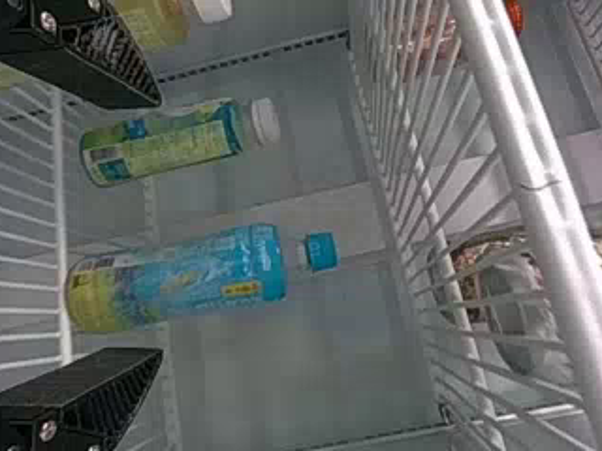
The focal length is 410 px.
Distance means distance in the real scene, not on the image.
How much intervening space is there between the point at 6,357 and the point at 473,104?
2.140 ft

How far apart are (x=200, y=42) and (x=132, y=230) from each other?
0.24 m

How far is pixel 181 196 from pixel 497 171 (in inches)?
15.03

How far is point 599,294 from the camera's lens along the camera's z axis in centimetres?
10.6

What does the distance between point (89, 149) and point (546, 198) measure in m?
0.37

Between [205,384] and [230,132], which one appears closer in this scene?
[230,132]

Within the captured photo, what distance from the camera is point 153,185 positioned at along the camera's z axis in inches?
20.49

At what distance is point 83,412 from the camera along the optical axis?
0.409 ft

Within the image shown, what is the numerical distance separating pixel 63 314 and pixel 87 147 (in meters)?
0.15

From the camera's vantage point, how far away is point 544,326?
16.0 centimetres

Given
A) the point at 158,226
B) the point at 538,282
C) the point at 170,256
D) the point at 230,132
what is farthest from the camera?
the point at 158,226

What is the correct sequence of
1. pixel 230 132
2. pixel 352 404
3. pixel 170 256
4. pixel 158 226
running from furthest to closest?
pixel 158 226 → pixel 352 404 → pixel 230 132 → pixel 170 256

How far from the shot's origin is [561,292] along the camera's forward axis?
109 mm

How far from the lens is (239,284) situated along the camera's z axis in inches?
12.07

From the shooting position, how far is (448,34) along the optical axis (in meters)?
0.34

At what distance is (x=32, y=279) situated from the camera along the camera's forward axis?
485mm

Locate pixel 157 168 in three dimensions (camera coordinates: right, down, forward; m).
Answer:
(-0.131, -0.052, 0.375)

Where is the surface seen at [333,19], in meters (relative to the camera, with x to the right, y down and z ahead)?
(0.039, -0.246, 0.484)

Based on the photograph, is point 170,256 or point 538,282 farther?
point 170,256

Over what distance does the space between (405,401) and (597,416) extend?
0.37 m

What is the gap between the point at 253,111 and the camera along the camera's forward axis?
363 mm

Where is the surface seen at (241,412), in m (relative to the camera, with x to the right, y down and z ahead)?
(-0.066, 0.209, 0.457)
